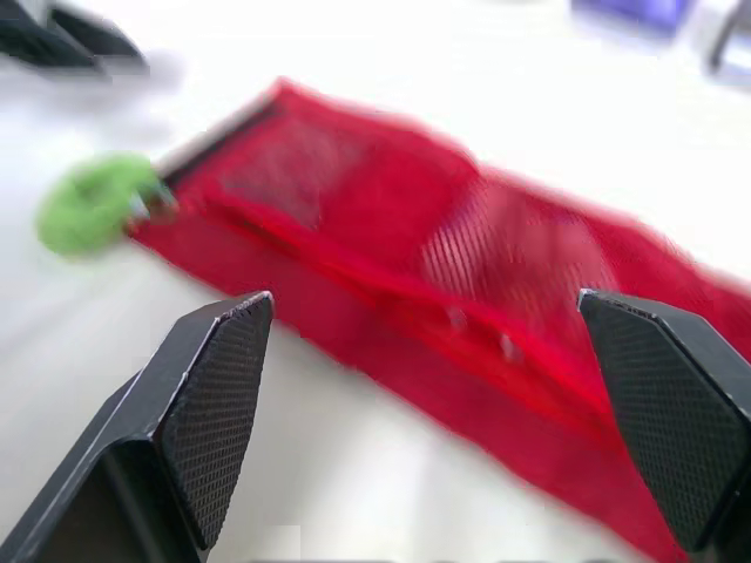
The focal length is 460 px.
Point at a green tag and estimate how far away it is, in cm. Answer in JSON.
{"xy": [88, 207], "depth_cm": 26.7}
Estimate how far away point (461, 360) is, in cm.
22.4
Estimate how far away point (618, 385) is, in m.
0.086
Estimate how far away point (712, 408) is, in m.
0.061
